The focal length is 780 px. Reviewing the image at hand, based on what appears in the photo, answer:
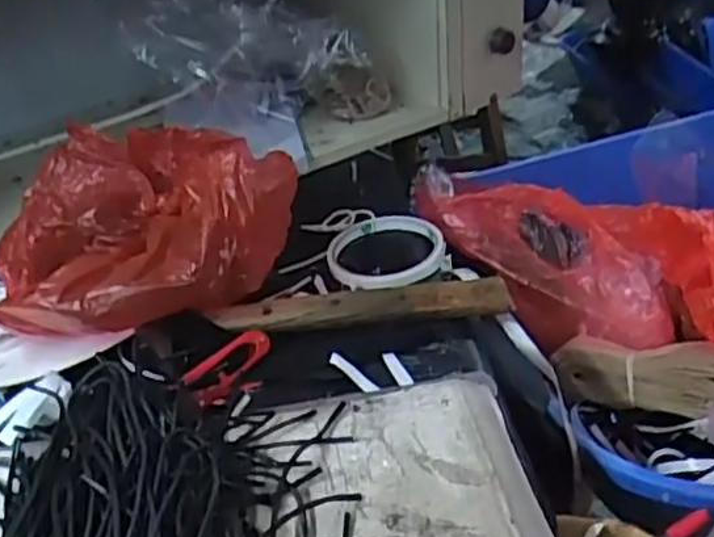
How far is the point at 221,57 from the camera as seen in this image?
2.367 ft

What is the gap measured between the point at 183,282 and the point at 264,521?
0.16 m

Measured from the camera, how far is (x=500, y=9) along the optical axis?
725 mm

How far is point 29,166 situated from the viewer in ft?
2.53

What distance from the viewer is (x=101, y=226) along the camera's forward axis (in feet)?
1.90

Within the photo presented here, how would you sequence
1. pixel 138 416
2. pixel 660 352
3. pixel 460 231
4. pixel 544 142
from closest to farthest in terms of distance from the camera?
pixel 138 416, pixel 660 352, pixel 460 231, pixel 544 142

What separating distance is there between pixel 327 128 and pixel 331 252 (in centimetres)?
20.3

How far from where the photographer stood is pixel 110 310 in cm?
46.2

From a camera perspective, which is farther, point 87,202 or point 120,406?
point 87,202

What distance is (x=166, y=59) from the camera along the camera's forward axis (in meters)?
0.69

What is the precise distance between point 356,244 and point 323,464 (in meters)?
0.25

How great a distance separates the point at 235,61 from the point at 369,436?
1.501 ft

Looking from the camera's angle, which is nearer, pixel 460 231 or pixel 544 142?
pixel 460 231

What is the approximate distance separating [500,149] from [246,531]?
5.969ft

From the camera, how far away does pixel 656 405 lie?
63.1cm

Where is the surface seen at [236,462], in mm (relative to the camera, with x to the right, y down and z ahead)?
(-57, 92, 375)

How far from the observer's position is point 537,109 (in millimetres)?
2328

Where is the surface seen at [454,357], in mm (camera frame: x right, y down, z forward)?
(60, 55, 480)

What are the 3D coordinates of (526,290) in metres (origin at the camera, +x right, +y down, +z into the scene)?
(0.153, 0.020, 0.702)

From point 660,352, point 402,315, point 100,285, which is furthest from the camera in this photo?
point 660,352

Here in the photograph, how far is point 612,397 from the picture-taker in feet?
2.14

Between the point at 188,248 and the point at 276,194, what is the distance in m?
0.06

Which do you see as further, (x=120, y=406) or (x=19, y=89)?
(x=19, y=89)
